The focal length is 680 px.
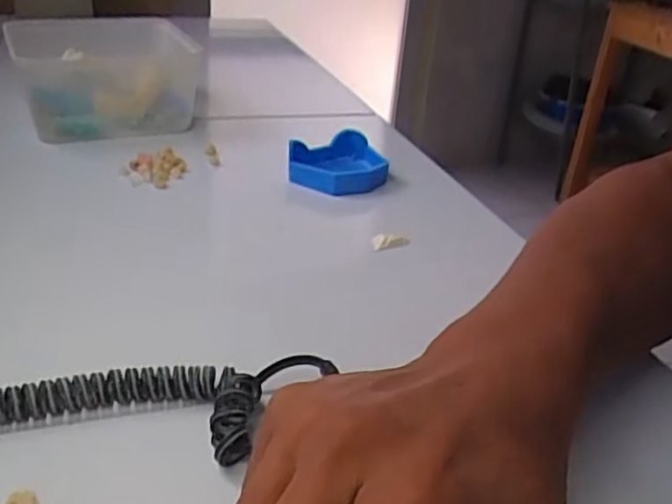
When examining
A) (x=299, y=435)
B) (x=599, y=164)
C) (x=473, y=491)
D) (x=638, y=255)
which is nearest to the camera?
(x=473, y=491)

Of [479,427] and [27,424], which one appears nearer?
[479,427]

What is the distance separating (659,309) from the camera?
0.347 metres

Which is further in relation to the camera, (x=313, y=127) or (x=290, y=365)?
(x=313, y=127)

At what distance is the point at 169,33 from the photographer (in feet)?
2.226

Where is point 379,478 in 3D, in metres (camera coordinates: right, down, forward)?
(0.012, 0.060, 0.182)

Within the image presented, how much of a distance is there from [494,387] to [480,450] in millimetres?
38

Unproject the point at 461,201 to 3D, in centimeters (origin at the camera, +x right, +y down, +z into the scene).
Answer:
(10.5, -4.2, 57.7)

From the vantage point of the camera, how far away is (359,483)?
184mm

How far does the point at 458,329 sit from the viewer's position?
0.939 feet

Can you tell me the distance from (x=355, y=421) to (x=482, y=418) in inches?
1.75

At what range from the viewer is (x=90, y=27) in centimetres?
65.4

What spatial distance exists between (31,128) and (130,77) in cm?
9.8

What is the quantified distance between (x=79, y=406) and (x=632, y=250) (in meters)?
0.273

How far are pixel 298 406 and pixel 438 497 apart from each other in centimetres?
6.0

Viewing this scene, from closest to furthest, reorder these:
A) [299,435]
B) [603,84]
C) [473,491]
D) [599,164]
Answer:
[473,491] → [299,435] → [603,84] → [599,164]

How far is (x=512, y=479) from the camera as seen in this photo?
0.641 feet

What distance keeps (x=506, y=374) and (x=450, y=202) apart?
1.124 ft

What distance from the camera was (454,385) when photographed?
0.753 ft

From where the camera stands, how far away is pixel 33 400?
0.293m

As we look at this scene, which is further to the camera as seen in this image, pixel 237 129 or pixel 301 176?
pixel 237 129

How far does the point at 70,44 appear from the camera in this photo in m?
0.648

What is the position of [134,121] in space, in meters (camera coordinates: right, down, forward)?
(-0.178, -0.115, 0.596)
